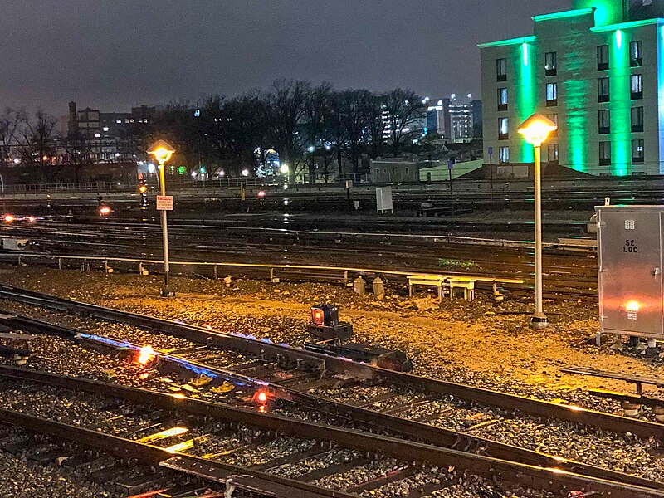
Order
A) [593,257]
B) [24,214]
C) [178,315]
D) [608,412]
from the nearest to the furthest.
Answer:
[608,412] < [178,315] < [593,257] < [24,214]

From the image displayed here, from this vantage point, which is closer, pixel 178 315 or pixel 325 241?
pixel 178 315

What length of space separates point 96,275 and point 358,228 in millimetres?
13123

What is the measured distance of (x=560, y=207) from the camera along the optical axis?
3772 cm

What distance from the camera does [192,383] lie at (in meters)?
11.1

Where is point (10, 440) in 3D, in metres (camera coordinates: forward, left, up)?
(9.05, 3.75, -2.23)

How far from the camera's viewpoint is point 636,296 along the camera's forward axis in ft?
38.3

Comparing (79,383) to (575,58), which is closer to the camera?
(79,383)

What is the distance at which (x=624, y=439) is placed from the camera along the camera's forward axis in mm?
7973

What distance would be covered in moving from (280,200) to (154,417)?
46.3 metres

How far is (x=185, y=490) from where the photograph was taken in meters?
7.05

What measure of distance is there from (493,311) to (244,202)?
3949 cm

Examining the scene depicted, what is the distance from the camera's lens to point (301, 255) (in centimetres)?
2627

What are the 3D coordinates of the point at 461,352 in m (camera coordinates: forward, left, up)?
(12.62, -2.10, -1.68)

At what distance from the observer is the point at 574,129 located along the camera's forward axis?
60.9 meters

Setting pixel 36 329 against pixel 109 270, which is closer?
pixel 36 329

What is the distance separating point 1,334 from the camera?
14.5 meters

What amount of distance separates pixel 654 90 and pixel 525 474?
5675 centimetres

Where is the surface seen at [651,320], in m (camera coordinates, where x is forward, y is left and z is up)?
(11.47, -4.73, -1.06)

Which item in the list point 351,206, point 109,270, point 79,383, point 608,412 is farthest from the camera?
point 351,206

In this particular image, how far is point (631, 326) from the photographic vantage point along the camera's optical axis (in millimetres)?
11727

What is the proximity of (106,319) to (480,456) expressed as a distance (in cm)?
1128

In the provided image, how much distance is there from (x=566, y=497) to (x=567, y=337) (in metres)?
7.25
